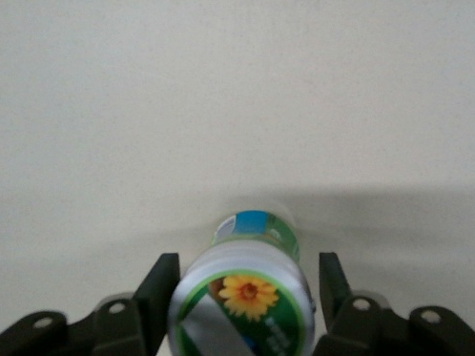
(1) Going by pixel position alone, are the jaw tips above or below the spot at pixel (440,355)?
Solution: above
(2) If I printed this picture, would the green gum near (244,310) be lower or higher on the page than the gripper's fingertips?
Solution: lower
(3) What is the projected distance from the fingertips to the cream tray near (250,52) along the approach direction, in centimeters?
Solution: roughly 6.8 centimeters
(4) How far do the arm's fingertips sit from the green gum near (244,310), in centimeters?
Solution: roughly 2.6 centimeters
